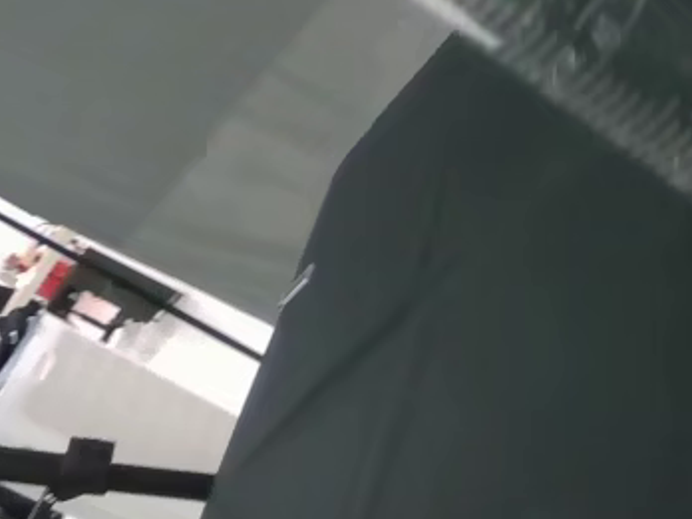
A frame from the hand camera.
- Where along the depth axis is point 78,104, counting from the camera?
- About 208.6 centimeters
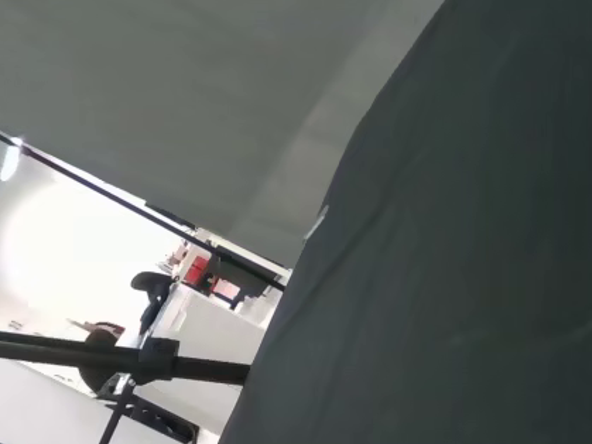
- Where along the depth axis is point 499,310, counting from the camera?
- About 29.0 centimeters
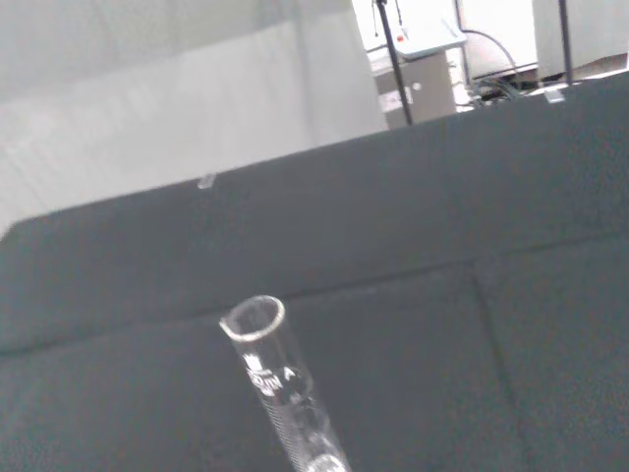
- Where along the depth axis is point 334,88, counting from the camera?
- About 184.9 centimeters
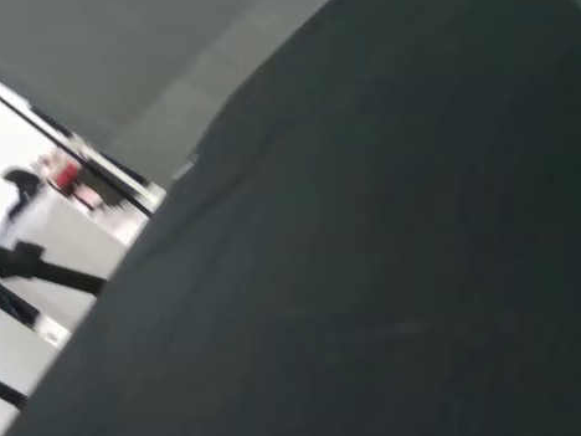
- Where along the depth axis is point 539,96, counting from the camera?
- About 29.0 centimeters
